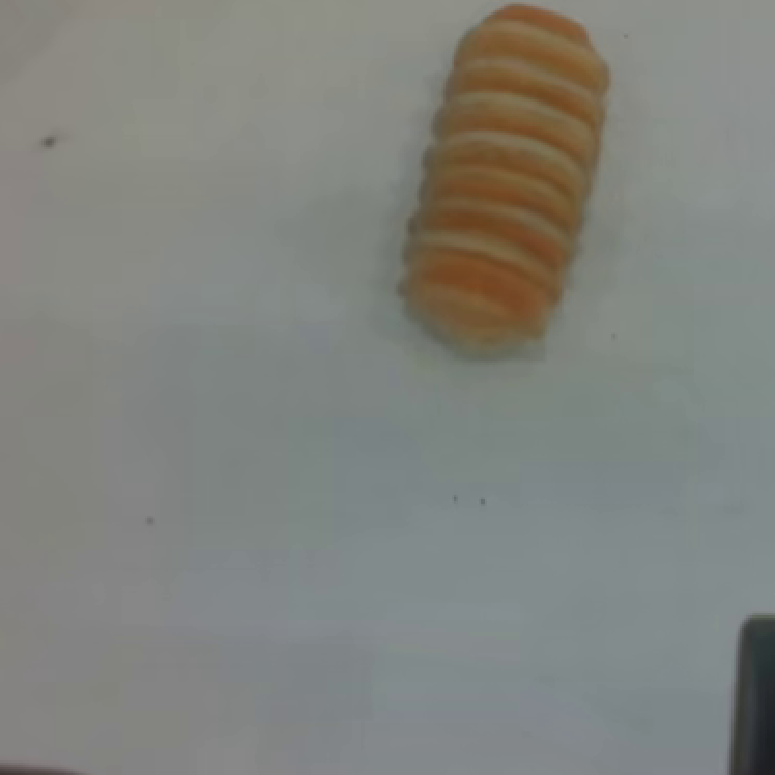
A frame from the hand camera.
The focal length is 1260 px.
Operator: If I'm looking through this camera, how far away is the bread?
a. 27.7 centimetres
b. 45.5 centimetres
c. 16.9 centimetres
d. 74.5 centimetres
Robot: b
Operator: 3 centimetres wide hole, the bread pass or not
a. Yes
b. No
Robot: b
